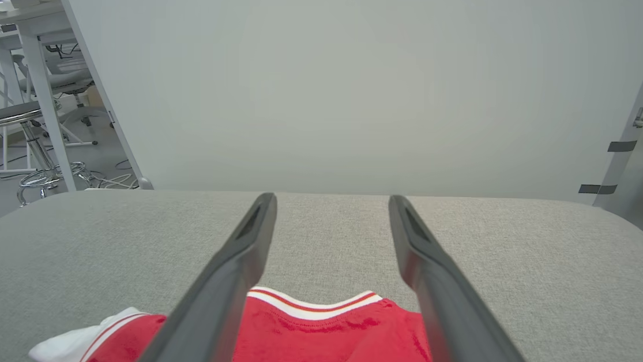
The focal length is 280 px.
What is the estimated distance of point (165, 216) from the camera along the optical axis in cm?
44.3

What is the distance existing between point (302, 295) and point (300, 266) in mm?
40

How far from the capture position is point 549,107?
50.4cm

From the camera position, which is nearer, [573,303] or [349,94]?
[573,303]

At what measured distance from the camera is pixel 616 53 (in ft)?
1.439

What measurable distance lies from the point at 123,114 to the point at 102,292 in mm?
644

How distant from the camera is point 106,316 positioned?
282mm

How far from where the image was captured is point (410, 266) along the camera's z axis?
0.083 m

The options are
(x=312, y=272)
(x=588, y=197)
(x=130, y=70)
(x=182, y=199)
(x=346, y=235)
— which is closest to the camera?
(x=312, y=272)

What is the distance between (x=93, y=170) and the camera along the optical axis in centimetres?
166.8

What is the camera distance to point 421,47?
51.1 cm

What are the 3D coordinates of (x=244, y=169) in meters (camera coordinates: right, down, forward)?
(-0.208, -0.031, 0.763)

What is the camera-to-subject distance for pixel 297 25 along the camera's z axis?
547mm

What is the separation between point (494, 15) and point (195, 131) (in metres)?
0.703

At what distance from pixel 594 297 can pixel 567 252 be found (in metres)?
0.067

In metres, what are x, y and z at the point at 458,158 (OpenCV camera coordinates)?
(0.291, -0.048, 0.597)

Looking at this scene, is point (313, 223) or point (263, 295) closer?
point (263, 295)

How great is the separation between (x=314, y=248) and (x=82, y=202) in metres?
0.478

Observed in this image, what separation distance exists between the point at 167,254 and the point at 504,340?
0.385m

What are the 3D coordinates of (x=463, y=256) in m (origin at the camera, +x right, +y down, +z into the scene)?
(0.160, 0.086, 0.318)

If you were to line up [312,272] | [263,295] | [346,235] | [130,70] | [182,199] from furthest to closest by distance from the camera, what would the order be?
[130,70]
[182,199]
[346,235]
[312,272]
[263,295]

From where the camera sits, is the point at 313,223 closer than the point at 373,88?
Yes

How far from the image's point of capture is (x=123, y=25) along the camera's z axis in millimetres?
642
